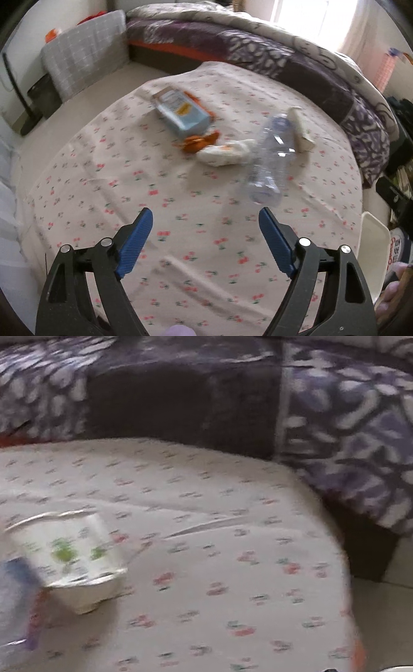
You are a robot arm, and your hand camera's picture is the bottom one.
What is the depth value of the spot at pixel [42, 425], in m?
Close to 0.576 m.
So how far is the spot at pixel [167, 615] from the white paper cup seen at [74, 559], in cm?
About 8.7 cm, straight-line.
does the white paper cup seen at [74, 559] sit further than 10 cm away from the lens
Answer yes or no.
yes
